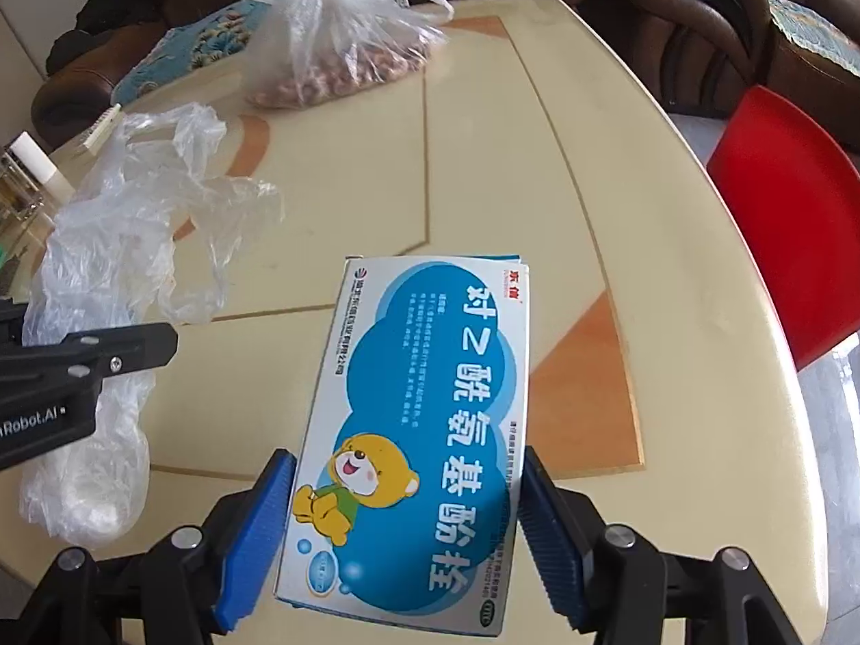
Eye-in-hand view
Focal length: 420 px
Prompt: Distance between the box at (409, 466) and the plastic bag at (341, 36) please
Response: About 40.4 centimetres, straight-line.

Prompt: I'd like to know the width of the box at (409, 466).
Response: Just about 5.9 centimetres.

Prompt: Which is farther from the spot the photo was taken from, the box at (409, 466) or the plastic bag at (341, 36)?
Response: Looks like the plastic bag.

